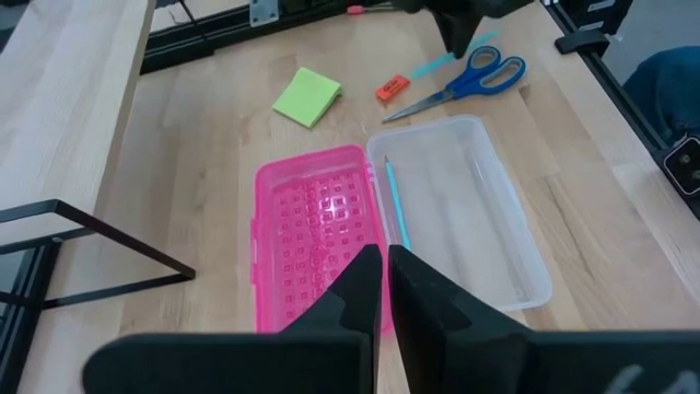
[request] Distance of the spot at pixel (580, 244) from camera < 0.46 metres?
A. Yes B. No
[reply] A.
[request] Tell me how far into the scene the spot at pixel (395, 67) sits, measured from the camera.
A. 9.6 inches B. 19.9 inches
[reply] B.
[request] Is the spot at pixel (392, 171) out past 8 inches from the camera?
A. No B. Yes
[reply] B.
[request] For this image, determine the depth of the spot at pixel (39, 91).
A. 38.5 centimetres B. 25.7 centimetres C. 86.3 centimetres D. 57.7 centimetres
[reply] A.
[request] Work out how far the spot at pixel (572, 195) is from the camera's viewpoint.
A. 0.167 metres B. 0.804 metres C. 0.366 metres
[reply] C.
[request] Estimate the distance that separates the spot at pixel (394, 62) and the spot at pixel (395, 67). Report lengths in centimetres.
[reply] 0.9 centimetres.
